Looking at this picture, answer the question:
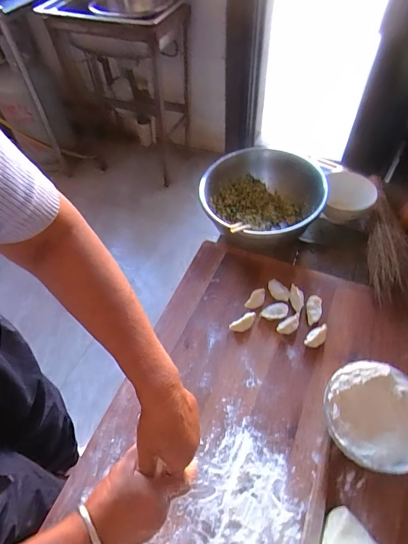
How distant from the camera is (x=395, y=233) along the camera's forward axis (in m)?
0.706

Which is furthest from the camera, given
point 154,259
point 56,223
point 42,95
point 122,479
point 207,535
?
point 42,95

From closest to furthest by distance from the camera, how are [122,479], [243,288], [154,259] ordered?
[122,479], [243,288], [154,259]

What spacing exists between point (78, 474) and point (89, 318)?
11.32 inches

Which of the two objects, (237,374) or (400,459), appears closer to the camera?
(400,459)

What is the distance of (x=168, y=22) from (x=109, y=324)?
1.448m

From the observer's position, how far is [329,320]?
2.039ft

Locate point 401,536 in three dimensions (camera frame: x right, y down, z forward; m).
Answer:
(0.258, 0.346, 0.445)

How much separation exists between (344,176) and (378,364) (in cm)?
52.8

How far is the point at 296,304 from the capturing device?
2.157 feet

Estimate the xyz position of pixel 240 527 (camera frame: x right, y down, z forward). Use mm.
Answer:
(50, 344, 458)

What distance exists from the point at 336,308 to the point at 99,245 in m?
0.461

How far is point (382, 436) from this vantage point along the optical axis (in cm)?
48.2

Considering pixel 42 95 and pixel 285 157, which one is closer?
pixel 285 157

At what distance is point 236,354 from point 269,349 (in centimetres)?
6.0

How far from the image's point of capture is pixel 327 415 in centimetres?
48.4

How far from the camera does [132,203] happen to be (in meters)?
1.815

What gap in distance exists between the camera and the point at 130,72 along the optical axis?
4.958ft

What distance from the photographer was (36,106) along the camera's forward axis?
160.8cm

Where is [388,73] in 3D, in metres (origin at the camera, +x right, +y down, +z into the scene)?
(0.582, -0.625, 1.071)

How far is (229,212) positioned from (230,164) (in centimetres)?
12.1

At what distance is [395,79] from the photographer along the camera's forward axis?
3.598 ft

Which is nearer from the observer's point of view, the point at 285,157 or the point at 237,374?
the point at 237,374
